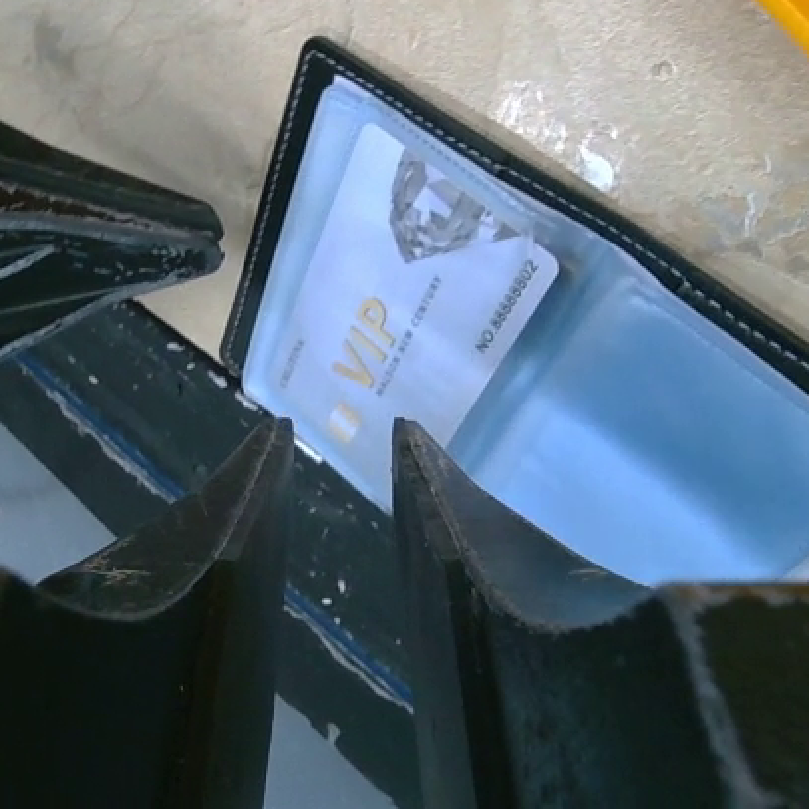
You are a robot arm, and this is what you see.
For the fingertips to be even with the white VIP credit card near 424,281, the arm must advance four centimetres.
